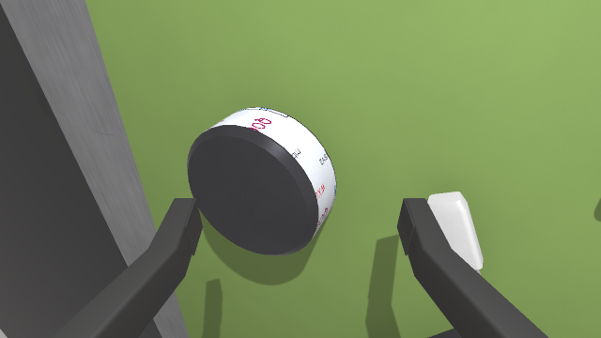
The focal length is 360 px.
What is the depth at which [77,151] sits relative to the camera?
1.047 feet

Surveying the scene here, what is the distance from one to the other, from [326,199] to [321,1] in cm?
9.7

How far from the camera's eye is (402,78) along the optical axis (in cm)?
16.3

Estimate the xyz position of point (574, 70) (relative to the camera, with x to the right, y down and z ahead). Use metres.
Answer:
(0.103, -0.037, 0.134)

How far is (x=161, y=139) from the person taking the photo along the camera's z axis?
25.7 cm

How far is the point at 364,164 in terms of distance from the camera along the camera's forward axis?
193mm

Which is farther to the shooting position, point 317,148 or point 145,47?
point 145,47

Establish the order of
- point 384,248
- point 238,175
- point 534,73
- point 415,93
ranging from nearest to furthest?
point 534,73
point 415,93
point 238,175
point 384,248

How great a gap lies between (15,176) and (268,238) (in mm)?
2241

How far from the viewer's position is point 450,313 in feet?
0.428

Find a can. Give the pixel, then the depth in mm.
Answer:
[262,180], 183 mm

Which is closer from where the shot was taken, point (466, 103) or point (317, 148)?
point (466, 103)

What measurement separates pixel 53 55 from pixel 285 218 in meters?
0.224

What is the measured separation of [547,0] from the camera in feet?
0.419

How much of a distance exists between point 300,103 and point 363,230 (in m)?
0.085

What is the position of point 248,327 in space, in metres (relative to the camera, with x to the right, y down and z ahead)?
(-0.049, 0.147, 0.333)

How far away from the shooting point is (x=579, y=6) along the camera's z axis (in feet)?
0.409

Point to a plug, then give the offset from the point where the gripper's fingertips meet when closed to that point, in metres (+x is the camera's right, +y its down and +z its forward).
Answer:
(457, 226), offset (0.077, 0.008, 0.008)

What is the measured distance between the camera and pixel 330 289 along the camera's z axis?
256 millimetres
